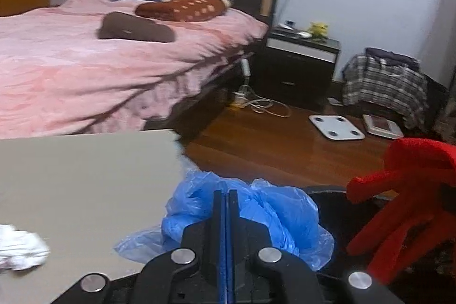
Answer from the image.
Is the dark nightstand at (292, 69) more than 100 centimetres wide from edge to edge? Yes or no? Answer: no
Which direction on screen, down or up, brings the dark nightstand at (292, 69) to the red cloth at (418, 165)? Answer: down
Determine whether the red cloth at (418, 165) must move left or right to become horizontally centred in the image. Answer: left
